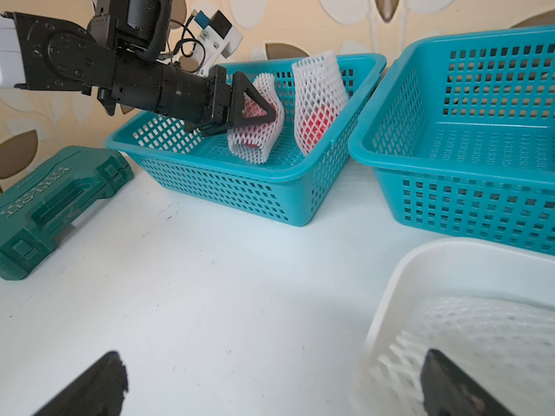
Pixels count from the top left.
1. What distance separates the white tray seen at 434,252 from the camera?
23.6cm.
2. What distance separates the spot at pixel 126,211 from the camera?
47.6cm.
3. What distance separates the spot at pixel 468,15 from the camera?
37.1cm.
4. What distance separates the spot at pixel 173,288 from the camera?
33.8cm.
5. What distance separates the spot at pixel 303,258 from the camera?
32.2cm.
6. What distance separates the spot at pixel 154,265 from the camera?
37.2cm.
